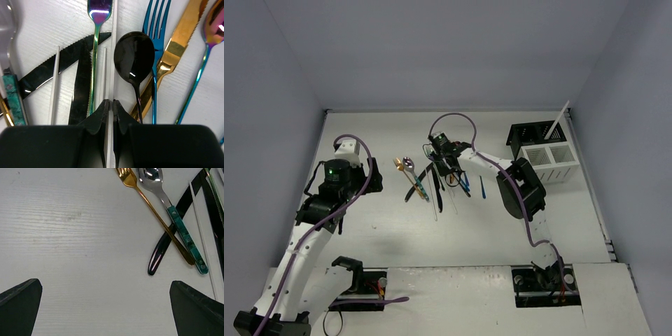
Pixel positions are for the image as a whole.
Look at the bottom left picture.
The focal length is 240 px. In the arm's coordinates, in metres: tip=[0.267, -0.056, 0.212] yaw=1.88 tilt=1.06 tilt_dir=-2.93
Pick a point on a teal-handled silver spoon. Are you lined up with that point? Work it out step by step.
Teal-handled silver spoon: pixel (166, 198)
Going straight down, the gripper lands at: (87, 292)
Error right in the picture ≈ 0.117 m
Error up in the picture ≈ 0.145 m
Picture right, in the arm's axes = (cos(yaw), sin(yaw)) = (cos(1.88), sin(1.88)) = (-0.304, 0.953)
Picture up, in the arm's axes = (-sin(yaw), cos(yaw)) = (-0.953, -0.304)
Move = error right × picture right + error up × picture up = 0.117 × (-0.304, 0.953) + 0.145 × (-0.953, -0.304) = (-0.174, 0.067) m
Goal = tip + move = (0.267, -0.056) + (-0.174, 0.067) = (0.093, 0.011) m
Distance to move = √((-0.174)² + 0.067²) = 0.186 m
Lined up (within 0.02 m)? 0.186 ≥ 0.02, so no
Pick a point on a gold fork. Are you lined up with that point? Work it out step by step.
Gold fork: pixel (150, 207)
Going straight down, the gripper lands at: (87, 292)
Error right in the picture ≈ 0.093 m
Error up in the picture ≈ 0.130 m
Picture right, in the arm's axes = (cos(yaw), sin(yaw)) = (cos(1.88), sin(1.88)) = (-0.304, 0.953)
Picture up, in the arm's axes = (-sin(yaw), cos(yaw)) = (-0.953, -0.304)
Move = error right × picture right + error up × picture up = 0.093 × (-0.304, 0.953) + 0.130 × (-0.953, -0.304) = (-0.152, 0.049) m
Goal = tip + move = (0.267, -0.056) + (-0.152, 0.049) = (0.115, -0.007) m
Distance to move = √((-0.152)² + 0.049²) = 0.160 m
Lined up (within 0.02 m)? 0.160 ≥ 0.02, so no
